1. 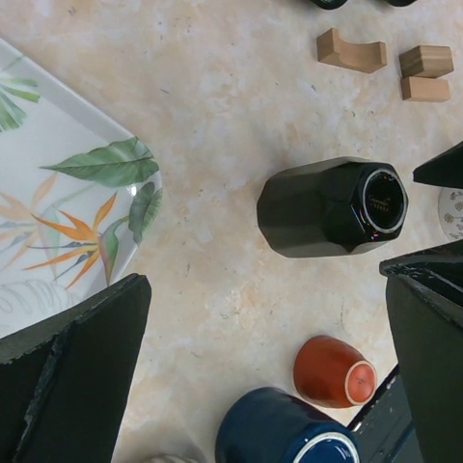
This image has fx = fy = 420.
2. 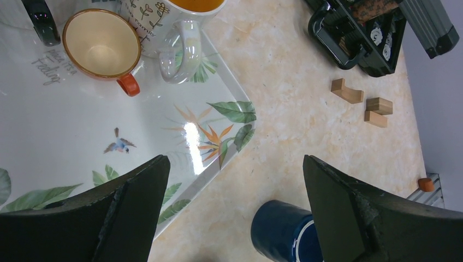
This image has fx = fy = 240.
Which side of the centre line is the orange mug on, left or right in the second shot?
left
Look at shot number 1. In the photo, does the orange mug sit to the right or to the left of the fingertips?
right
